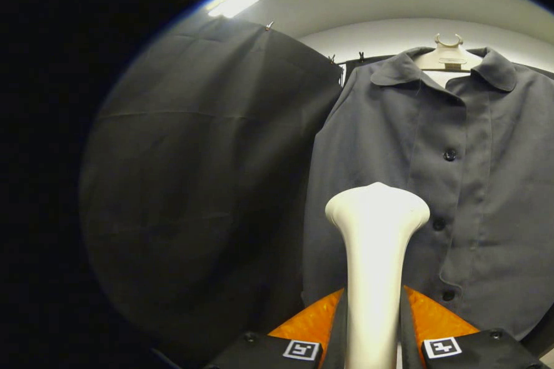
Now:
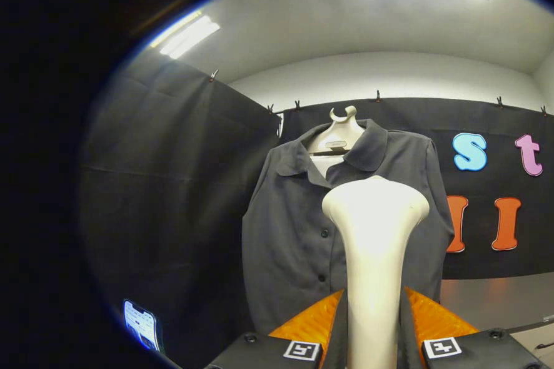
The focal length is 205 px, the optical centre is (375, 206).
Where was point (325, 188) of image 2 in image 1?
[451, 98]
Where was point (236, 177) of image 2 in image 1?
[295, 120]
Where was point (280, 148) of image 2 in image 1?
[370, 65]
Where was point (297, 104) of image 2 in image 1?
[362, 55]
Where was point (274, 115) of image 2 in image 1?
[336, 65]
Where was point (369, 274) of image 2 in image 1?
moved
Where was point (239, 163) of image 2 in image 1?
[299, 106]
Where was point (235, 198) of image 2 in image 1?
[293, 142]
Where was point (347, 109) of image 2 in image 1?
[454, 35]
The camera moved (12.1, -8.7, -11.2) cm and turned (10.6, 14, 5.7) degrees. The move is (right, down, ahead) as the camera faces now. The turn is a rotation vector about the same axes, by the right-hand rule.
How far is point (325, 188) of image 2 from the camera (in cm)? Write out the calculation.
Same point in image 1: (451, 98)
Lens distortion: too large to triangulate
Depth ≈ 38.3 cm
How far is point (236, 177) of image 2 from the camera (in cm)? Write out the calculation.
Same point in image 1: (295, 120)
Lens distortion: too large to triangulate
Depth ≈ 86.8 cm
